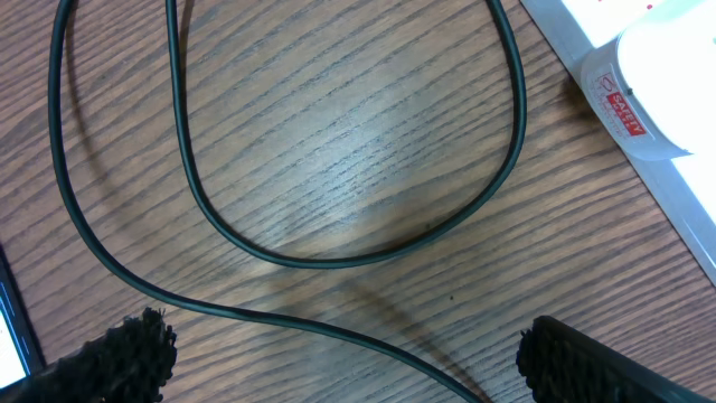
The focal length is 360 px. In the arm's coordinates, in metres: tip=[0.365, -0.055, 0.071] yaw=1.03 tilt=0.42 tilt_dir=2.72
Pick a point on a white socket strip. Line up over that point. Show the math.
White socket strip: at (684, 190)
Going straight down, the gripper lands at: (364, 269)
Gap right in the image ~ 0.130 m
Gap up in the image ~ 0.038 m
Image right, in the arm's axes = (cos(yaw), sin(yaw)) = (cos(1.03), sin(1.03)) = (0.515, 0.857)
Image up, in the arm's axes = (-sin(yaw), cos(yaw)) = (-0.857, 0.515)
Move = gap right * image right + gap up * image up = 0.130 * (0.515, 0.857) + 0.038 * (-0.857, 0.515) = (0.034, 0.131) m
Target = tip + move = (0.365, -0.055) + (0.034, 0.131) = (0.399, 0.076) m
Length of the move = sqrt(0.034**2 + 0.131**2) = 0.135 m
Lined up before the move (within 0.02 m)? 0.135 >= 0.02, so no
